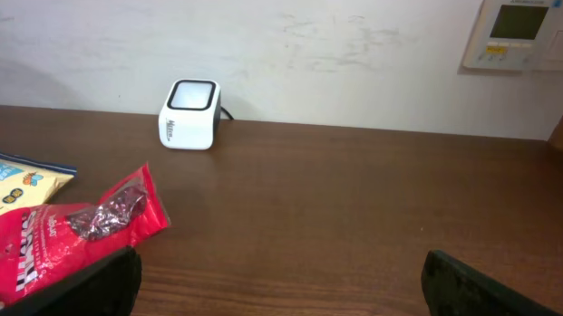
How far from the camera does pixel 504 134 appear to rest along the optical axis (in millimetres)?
624

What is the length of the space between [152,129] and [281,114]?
0.26 m

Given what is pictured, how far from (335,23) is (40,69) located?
593mm

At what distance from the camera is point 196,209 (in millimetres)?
371

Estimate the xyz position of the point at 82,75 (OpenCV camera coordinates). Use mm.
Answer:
(-405, -168, 591)

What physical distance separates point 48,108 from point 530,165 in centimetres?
97.0

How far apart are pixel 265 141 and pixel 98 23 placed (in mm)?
381

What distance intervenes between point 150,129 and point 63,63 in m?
0.23

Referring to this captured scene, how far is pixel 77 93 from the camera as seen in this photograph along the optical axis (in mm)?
610

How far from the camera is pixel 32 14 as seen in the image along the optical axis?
1.759 ft

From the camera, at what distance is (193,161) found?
0.47 m

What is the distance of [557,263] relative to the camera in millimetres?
329

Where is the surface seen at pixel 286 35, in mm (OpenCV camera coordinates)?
(10, -224, 536)

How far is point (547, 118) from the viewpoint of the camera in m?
0.60

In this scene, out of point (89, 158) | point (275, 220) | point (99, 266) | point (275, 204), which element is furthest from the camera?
point (89, 158)

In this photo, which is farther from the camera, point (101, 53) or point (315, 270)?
point (101, 53)

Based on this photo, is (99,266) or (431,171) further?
(431,171)

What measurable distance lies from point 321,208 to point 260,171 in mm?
119

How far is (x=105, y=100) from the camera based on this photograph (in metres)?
0.61

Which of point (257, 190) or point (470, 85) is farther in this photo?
point (470, 85)

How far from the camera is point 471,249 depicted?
33.9 cm

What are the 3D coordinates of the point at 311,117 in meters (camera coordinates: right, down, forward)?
(0.063, -0.086, 0.619)

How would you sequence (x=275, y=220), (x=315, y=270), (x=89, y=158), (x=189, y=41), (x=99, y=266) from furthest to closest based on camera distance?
1. (x=189, y=41)
2. (x=89, y=158)
3. (x=275, y=220)
4. (x=315, y=270)
5. (x=99, y=266)
